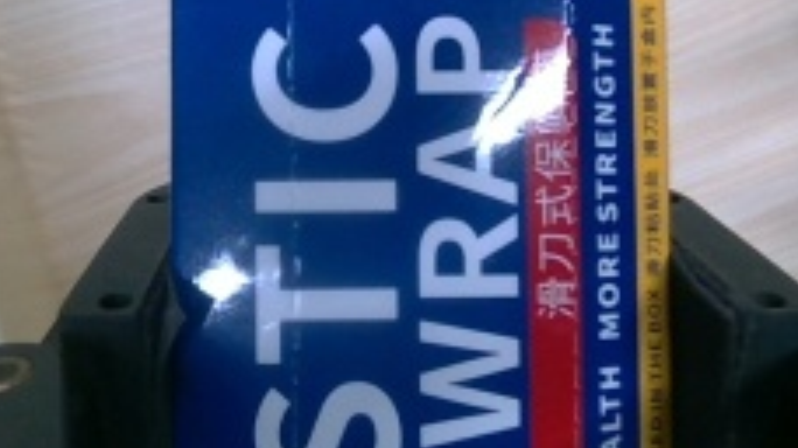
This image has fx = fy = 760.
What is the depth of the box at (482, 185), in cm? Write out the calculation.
Real size ≈ 5.3 cm
Opposite edges: (173, 185), (666, 185)
Size in the image = 666 - 173 = 493 px
Depth = focal length × real size / size in the image = 760 × 5.3 / 493 = 8.2 cm
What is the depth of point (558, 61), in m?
0.082
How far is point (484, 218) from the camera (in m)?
0.081
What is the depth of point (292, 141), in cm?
8.1
